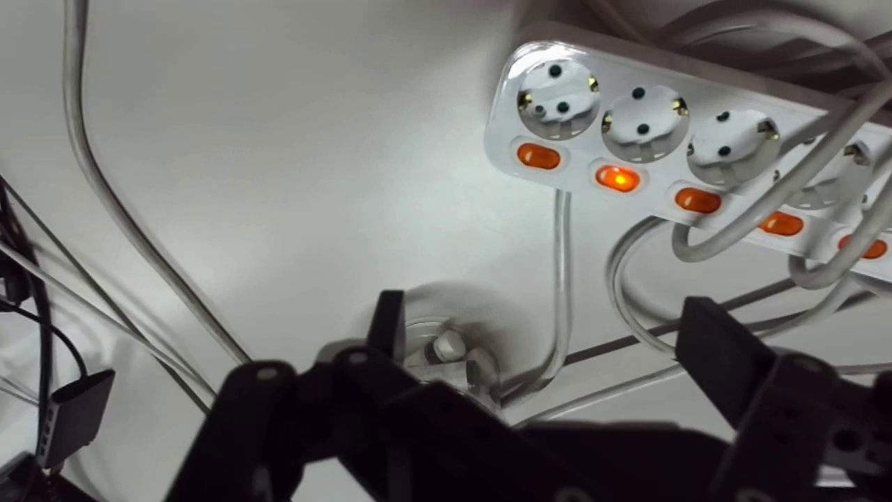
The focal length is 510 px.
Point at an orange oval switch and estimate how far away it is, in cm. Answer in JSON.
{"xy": [540, 157], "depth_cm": 26.2}
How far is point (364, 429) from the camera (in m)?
0.116
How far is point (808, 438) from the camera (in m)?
0.085
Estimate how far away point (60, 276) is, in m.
0.413
